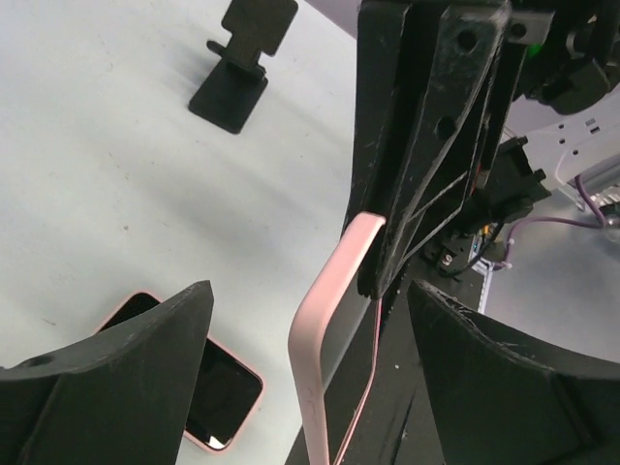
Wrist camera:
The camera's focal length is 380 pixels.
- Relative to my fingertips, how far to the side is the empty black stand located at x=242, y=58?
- 7.7 cm to the left
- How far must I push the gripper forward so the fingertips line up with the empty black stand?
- 34.6 cm
